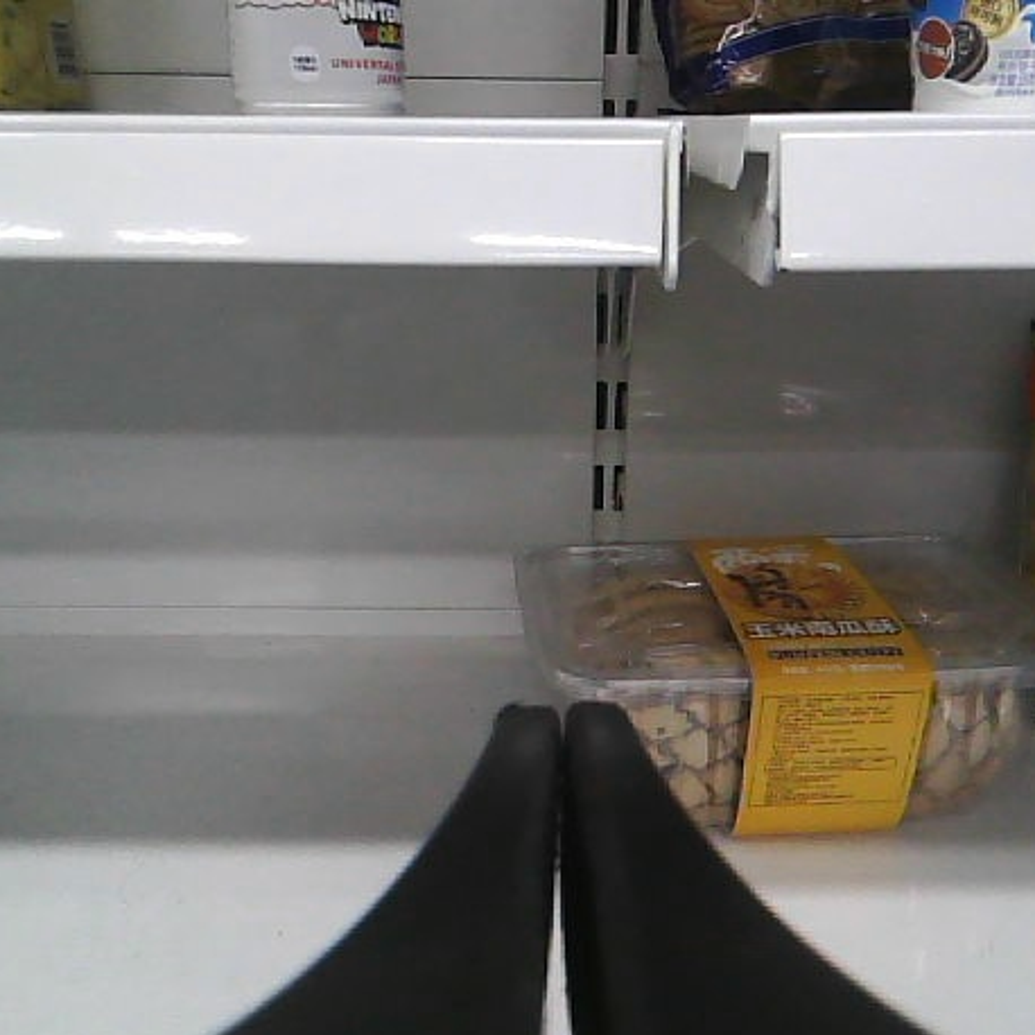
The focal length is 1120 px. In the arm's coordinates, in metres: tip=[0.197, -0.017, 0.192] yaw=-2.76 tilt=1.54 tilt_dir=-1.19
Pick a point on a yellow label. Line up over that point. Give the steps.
Yellow label: at (787, 681)
Going straight down, the gripper lands: below the picture
Offset right in the picture ≈ 0.092 m
Offset up in the picture ≈ 0.279 m
Picture right, in the arm's axes = (cos(yaw), sin(yaw)) = (cos(-2.76), sin(-2.76)) = (-0.928, -0.372)
Picture up, in the arm's axes = (-sin(yaw), cos(yaw)) = (0.372, -0.928)
Move = offset right × picture right + offset up × picture up = 0.092 × (-0.928, -0.372) + 0.279 × (0.372, -0.928) = (0.018, -0.293) m
New position = tip + move = (0.197, -0.017) + (0.018, -0.293) = (0.215, -0.310) m
Length of the move = √(0.018² + (-0.293)²) = 0.294 m
Already lined up (within 0.02 m)? 0.294 ≥ 0.02, so no
